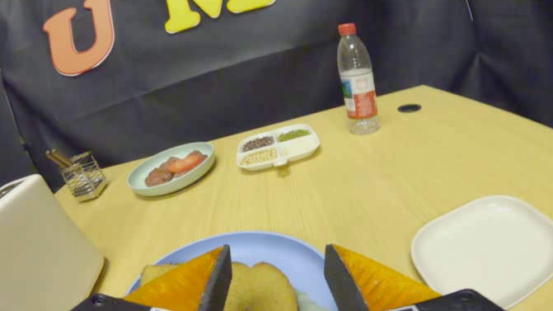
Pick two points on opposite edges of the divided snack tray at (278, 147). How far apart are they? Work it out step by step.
True size: about 17.5 cm
Edge pixels: (236, 159), (318, 137)
Apparent size = sqrt((318 - 236)^2 + (159 - 137)^2) = 85 px
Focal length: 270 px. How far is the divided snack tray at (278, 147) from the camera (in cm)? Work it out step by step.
Distance from the camera = focal length * true size / apparent size = 270 * 17.5 / 85 = 55.6 cm
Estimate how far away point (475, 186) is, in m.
0.270
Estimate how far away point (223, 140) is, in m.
0.694
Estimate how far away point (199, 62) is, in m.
0.776
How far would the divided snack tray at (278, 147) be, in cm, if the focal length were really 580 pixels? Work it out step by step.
Distance from the camera = focal length * true size / apparent size = 580 * 17.5 / 85 = 119.4 cm
